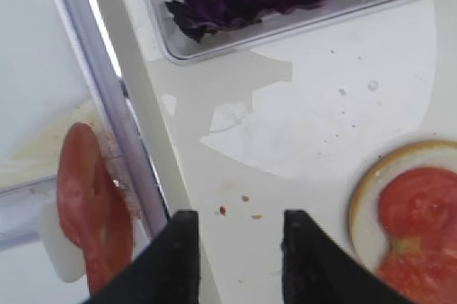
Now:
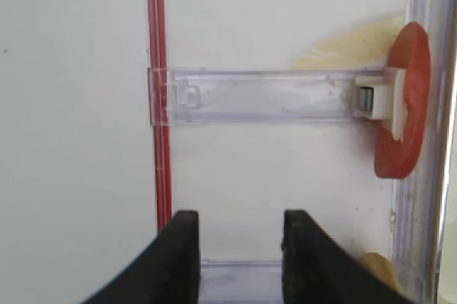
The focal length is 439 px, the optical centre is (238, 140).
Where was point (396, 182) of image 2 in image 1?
hidden
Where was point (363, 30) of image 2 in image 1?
[51, 129]
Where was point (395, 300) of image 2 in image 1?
on the gripper
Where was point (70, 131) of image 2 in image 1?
out of view
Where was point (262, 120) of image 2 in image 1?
out of view
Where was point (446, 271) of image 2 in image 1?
out of view
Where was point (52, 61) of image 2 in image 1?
out of view
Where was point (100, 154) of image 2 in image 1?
out of view
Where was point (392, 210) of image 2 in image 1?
hidden
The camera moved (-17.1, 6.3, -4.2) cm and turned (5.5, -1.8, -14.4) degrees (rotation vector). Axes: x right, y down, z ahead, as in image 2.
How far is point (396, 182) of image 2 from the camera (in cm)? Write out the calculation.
In image 1: hidden, so can't triangulate
Depth ≈ 30.5 cm
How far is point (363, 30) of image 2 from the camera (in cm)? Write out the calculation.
In image 1: (51, 129)
Lens distortion: small
Corrected for the turn = (51, 129) rotated by (-5.5, 1.8, 14.4) degrees = (71, 127)
Disparity in x = 71 - 363 = -292 px
Pixels from centre = 71 - 238 = -167 px
Depth = (focal length * move right - pixels from centre * move ahead) / disparity = (439 * (-17.1) - (-167) * (-4.2)) / (-292) = (-7506.9 - 701.4) / (-292) = -8208.3 / (-292) = 28.1 cm
